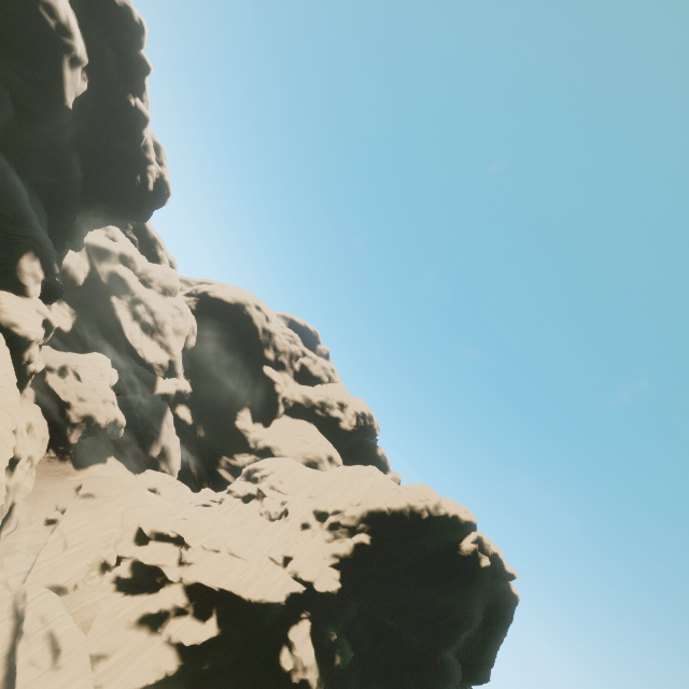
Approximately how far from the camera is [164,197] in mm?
63969

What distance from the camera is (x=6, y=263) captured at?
119ft

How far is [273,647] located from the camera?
32.5 meters

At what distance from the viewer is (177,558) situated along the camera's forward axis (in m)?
36.0

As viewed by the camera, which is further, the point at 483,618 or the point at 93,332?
the point at 93,332

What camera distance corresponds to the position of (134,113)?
5172 centimetres

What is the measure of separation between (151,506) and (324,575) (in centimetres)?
2528

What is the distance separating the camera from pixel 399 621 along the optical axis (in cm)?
4288

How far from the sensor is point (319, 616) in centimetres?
3681

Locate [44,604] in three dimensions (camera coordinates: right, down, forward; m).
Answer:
(-25.12, 21.78, 28.86)

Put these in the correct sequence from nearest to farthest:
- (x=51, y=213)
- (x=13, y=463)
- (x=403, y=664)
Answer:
(x=13, y=463), (x=403, y=664), (x=51, y=213)

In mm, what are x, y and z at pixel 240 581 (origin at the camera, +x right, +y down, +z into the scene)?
(-10027, 22911, 33250)

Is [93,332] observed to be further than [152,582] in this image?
Yes

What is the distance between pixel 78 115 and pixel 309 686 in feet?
223

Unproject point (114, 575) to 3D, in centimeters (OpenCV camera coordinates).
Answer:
(-2312, 2323, 3466)

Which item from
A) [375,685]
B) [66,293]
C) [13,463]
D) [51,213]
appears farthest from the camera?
[66,293]

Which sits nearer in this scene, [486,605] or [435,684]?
[435,684]

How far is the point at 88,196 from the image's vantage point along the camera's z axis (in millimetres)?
50219

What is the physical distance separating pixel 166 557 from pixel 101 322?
58.3m

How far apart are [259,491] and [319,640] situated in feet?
87.9

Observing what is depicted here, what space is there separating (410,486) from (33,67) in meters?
62.3

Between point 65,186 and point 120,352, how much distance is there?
133 ft

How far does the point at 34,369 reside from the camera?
124 feet
